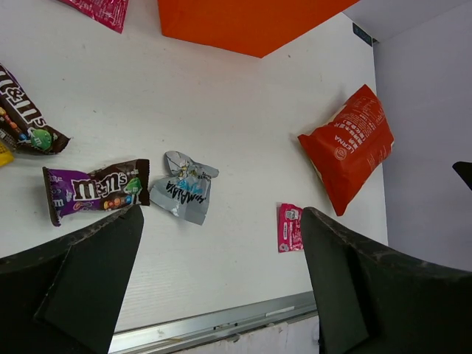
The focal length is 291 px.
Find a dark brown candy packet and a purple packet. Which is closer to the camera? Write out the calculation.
Dark brown candy packet: pixel (22, 114), depth ≈ 28.6 cm
Purple packet: pixel (96, 191), depth ≈ 31.8 cm
Compare the depths: 28.6 < 31.8
Answer: dark brown candy packet
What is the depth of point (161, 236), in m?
0.391
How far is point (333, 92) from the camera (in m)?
0.699
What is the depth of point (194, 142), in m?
0.439
